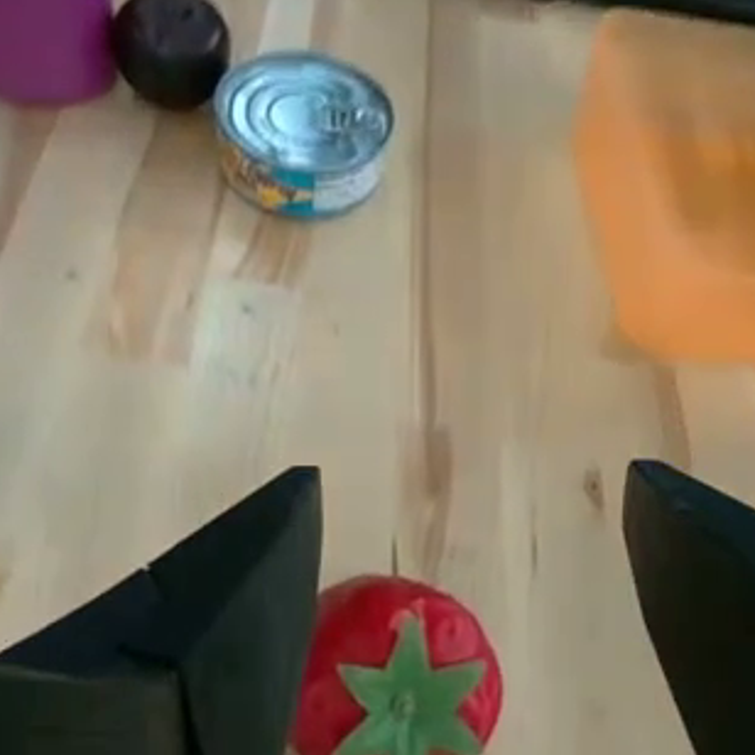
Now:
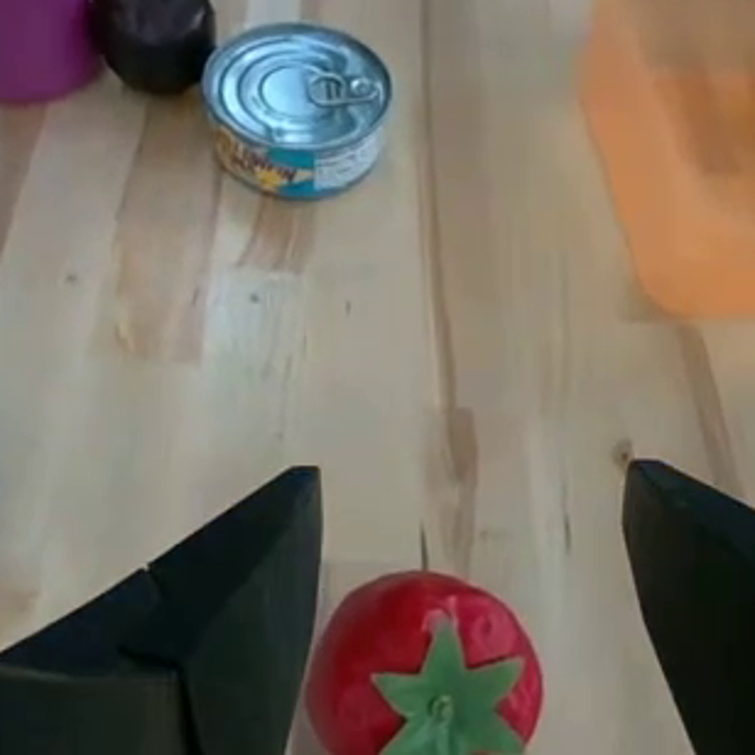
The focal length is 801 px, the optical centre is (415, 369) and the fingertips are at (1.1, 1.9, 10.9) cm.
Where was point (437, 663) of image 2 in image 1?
[402, 660]
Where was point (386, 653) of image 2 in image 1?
[352, 647]
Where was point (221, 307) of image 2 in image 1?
[213, 314]
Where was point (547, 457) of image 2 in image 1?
[519, 480]
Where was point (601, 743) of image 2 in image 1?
out of view
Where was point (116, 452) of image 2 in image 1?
[100, 443]
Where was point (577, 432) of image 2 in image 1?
[549, 459]
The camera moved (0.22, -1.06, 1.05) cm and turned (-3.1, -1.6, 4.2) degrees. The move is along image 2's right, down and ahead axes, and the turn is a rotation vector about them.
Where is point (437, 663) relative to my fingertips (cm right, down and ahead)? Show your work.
Match in image 1: (402, 660)
Lens distortion: small
Corrected for the turn = (402, 660) rotated by (3.1, 1.6, -4.2) degrees = (444, 611)
Parallax in y = 611 - 663 = -52 px
Pixels from centre = 611 - 369 = 242 px
Depth = (focal length * move down - pixels from centre * move ahead) / parallax = (801 * (-1.06) - 242 * 1.05) / (-52) = (-849.06 - 254.1) / (-52) = -1103.16 / (-52) = 21.2 cm
Right of the camera = (x - centre x) * depth / focal length = (437 - 415) * 21.2 / 801 = 0.6 cm
Down from the camera = (y - centre y) * depth / focal length = (663 - 369) * 21.2 / 801 = 7.8 cm
From the fingertips = (right, down, depth) - fingertips = (0.6, 7.8, 21.2) - (1.1, 1.9, 10.9) = (-0.5, 5.9, 10.3) cm
Would closing now pinch that exact spot? no
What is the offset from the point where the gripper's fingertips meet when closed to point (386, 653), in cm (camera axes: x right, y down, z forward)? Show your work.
Match in image 1: (352, 647)
Lens distortion: small
Corrected for the turn = (352, 647) rotated by (3.1, 1.6, -4.2) degrees = (394, 602)
Parallax in y = 602 - 653 = -51 px
Pixels from centre = 602 - 369 = 233 px
Depth = (focal length * move down - pixels from centre * move ahead) / parallax = (801 * (-1.06) - 233 * 1.05) / (-51) = (-849.06 - 244.65) / (-51) = -1093.71 / (-51) = 21.4 cm
Right of the camera = (x - centre x) * depth / focal length = (386 - 415) * 21.4 / 801 = -0.8 cm
Down from the camera = (y - centre y) * depth / focal length = (653 - 369) * 21.4 / 801 = 7.6 cm
From the fingertips = (right, down, depth) - fingertips = (-0.8, 7.6, 21.4) - (1.1, 1.9, 10.9) = (-1.9, 5.7, 10.5) cm
Would closing now pinch that exact spot? no
